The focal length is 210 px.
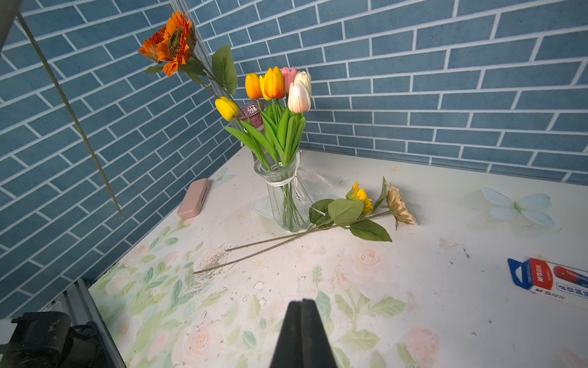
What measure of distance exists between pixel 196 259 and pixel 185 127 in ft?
1.559

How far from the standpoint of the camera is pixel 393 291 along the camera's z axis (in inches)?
14.88

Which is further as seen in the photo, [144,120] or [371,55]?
[144,120]

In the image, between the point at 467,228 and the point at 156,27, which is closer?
the point at 467,228

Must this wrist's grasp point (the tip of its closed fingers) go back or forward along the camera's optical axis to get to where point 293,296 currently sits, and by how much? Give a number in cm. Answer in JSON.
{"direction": "forward", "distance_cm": 32.5}

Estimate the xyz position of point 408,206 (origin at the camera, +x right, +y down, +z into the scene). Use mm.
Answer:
(265, 34, 491)

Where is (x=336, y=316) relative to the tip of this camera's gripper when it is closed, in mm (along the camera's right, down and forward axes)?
(70, 161, 279)

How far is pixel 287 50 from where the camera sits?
1.928ft

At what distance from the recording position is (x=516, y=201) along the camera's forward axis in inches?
16.96

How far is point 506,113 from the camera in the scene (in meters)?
0.423

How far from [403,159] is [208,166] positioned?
0.744 meters

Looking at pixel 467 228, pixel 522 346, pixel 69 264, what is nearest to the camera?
pixel 522 346

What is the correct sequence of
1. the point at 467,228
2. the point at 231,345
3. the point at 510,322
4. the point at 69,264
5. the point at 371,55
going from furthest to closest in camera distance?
1. the point at 69,264
2. the point at 371,55
3. the point at 467,228
4. the point at 231,345
5. the point at 510,322

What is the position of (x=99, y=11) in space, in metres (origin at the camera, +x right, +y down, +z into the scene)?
(-0.523, -0.442, 0.545)

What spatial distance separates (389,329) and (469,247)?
0.216 meters

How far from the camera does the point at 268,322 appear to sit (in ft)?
1.308

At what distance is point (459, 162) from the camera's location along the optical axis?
53.7cm

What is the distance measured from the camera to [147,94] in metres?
0.664

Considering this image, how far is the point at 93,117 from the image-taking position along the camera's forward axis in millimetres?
581

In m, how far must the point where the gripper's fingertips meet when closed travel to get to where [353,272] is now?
0.359

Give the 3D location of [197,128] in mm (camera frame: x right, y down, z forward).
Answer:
(-390, -229, 812)

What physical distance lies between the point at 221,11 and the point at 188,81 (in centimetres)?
24.7

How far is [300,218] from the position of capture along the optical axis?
19.86 inches

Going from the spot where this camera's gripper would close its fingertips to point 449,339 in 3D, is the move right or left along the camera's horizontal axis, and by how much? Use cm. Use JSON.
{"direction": "right", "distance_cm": 23.0}

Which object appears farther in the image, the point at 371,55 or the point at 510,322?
the point at 371,55

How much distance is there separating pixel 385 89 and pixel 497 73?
0.206 m

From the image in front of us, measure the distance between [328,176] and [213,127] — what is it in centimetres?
53.6
